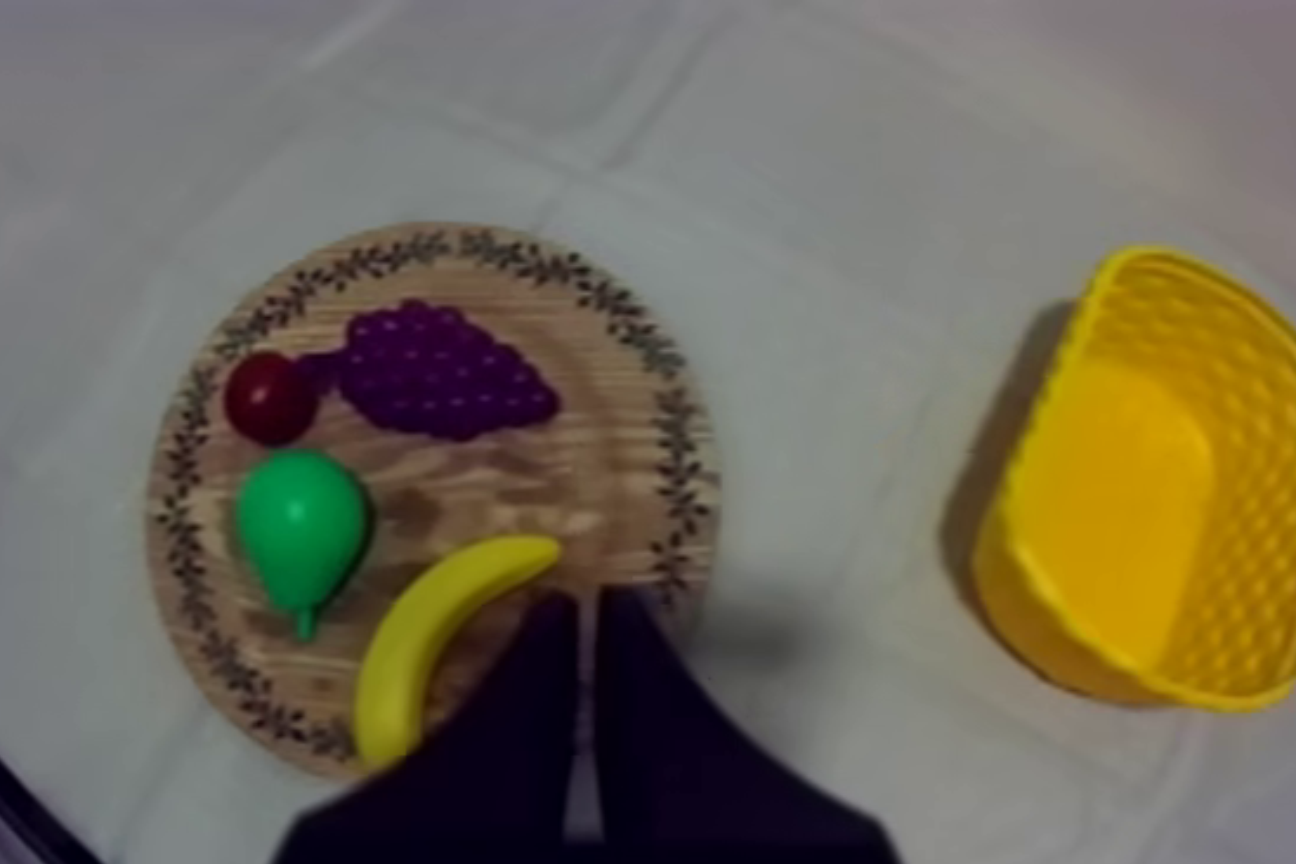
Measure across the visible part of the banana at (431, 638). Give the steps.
Physical size: about 12.0 cm
Edges: (354, 741), (510, 536)
Size in pixels = sqrt((510 - 354)^2 + (741 - 536)^2) = 258 px
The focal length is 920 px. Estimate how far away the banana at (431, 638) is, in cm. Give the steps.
Distance = focal length * physical size / size in pixels = 920 * 12.0 / 258 = 42.8 cm
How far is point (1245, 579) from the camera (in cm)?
40.5
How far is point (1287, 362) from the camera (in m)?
0.40
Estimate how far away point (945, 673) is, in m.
0.43
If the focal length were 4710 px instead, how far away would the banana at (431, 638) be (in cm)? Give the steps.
Distance = focal length * physical size / size in pixels = 4710 * 12.0 / 258 = 219.1 cm
